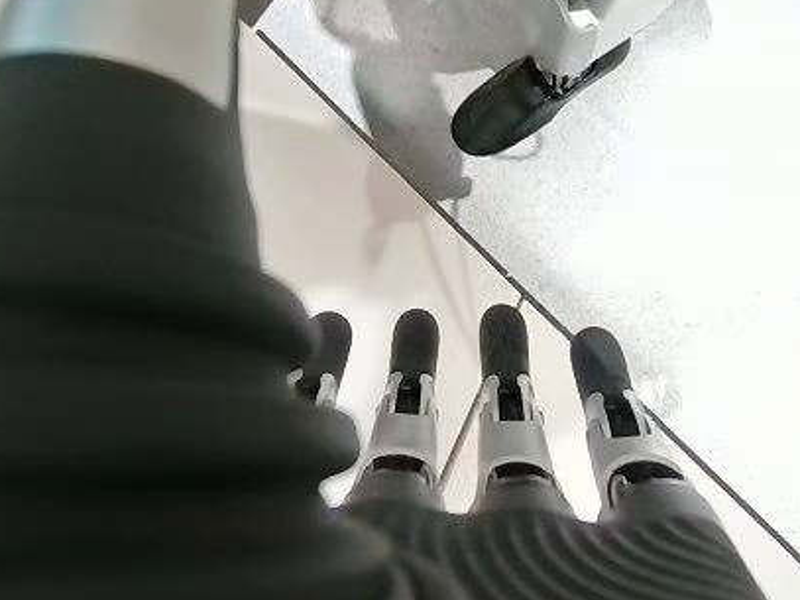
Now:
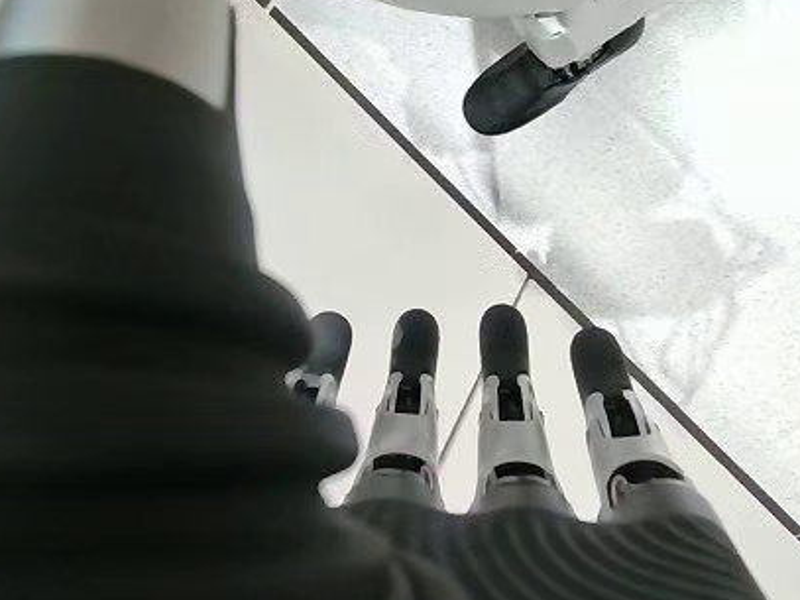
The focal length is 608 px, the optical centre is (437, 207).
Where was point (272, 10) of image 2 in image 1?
[257, 31]
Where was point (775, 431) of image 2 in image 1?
[778, 459]
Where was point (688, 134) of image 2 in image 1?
[679, 152]
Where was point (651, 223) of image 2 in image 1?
[644, 243]
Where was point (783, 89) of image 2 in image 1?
[770, 106]
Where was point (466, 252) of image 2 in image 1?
[460, 270]
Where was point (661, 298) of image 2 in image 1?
[657, 320]
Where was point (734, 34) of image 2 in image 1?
[720, 52]
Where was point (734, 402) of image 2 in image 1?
[735, 429]
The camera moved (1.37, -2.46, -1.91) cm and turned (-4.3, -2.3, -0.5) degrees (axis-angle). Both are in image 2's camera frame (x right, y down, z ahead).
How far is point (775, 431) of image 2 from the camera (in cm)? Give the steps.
Same point in image 1: (778, 459)
Lens distortion: too large to triangulate
Depth by eye ≈ 62.4 cm
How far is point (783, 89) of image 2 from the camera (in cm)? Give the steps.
Same point in image 1: (770, 106)
Lens distortion: too large to triangulate
Depth by eye ≈ 56.2 cm
